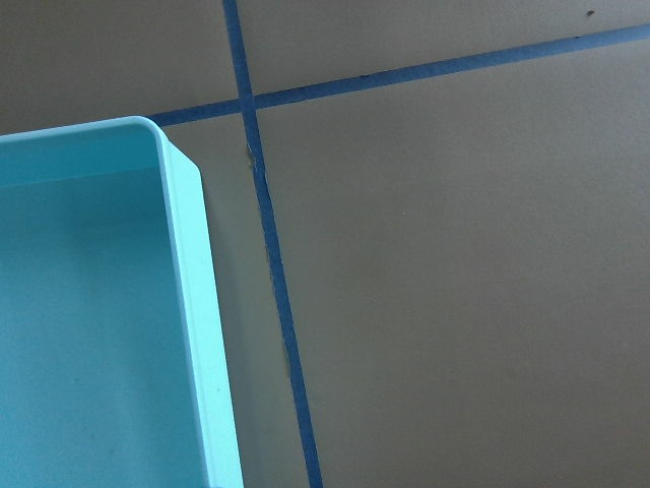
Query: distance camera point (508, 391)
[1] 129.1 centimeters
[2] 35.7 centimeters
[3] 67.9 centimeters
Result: [2]
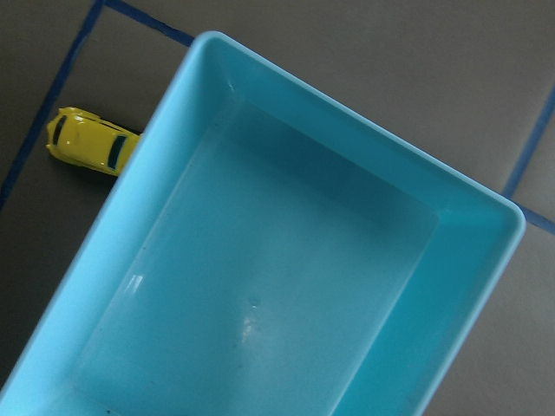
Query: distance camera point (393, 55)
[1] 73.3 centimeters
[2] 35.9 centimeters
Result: [2]
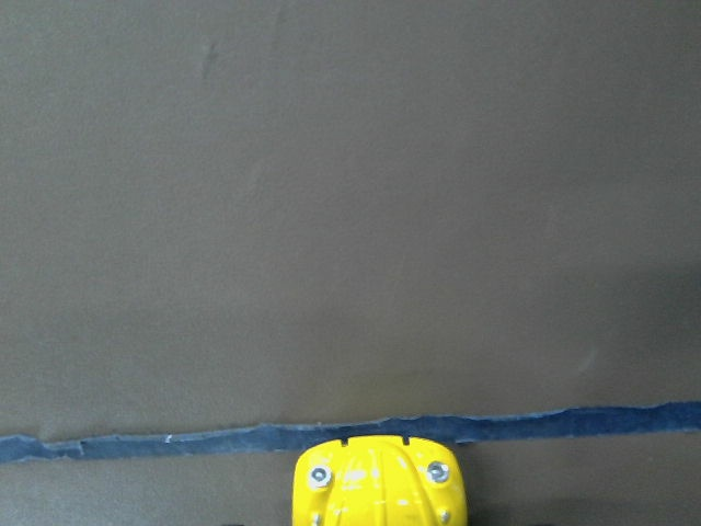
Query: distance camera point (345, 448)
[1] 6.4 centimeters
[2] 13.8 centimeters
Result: [2]
